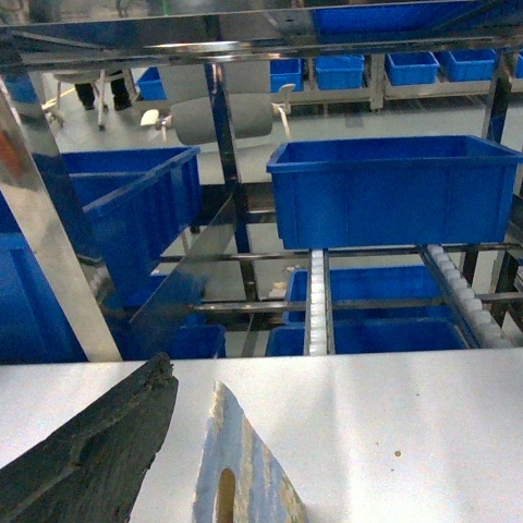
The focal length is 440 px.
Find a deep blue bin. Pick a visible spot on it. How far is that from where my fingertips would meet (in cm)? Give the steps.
Where the fingertips would meet: pixel (353, 367), depth ≈ 10.1 cm
Deep blue bin: pixel (340, 204), depth ≈ 81.0 cm
Ahead = object depth − fingertip depth = 81.0 − 10.1 = 70.9 cm
Right of the fingertips ≈ 3.8 cm
Down from the fingertips ≈ -14.3 cm
Straight-line distance = √(ahead² + right² + down²) = √(70.9² + 3.8² + (-14.3)²) = 72.4 cm
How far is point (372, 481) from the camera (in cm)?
33.8
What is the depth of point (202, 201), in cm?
110.1
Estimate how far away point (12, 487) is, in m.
0.061
